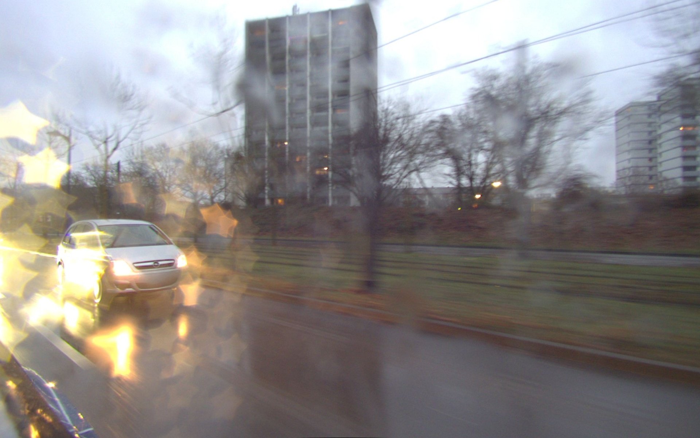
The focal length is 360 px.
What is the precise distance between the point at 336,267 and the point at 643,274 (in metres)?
7.94

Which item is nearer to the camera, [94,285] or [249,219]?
[94,285]

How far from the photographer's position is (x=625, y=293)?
21.2ft

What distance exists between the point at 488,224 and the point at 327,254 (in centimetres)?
1483

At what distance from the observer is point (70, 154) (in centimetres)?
2272

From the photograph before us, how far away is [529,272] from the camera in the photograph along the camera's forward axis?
966 centimetres

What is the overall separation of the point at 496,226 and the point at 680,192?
1042 cm

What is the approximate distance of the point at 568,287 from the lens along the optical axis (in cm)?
712

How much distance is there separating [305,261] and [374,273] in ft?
13.5

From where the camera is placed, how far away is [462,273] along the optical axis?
30.4 feet

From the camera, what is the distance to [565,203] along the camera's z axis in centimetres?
2546

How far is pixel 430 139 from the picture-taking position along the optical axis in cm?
1629

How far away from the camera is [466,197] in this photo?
31.5 metres

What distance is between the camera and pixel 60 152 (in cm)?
2295

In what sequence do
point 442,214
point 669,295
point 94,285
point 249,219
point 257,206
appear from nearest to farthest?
point 669,295 < point 94,285 < point 442,214 < point 249,219 < point 257,206

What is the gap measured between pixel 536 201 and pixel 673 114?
9634 mm

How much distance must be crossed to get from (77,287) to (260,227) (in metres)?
33.7

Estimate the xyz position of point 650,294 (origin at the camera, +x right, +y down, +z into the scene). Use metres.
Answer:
(5.38, 1.30, 6.40)

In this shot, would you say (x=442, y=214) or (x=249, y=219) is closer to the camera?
(x=442, y=214)

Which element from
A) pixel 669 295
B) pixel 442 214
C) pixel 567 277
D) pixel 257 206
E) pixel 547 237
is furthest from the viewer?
pixel 257 206

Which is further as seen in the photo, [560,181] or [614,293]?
[560,181]

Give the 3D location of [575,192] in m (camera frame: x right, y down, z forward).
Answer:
(16.26, -1.72, 25.62)

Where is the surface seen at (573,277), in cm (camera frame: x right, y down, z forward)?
(540, 138, 859)
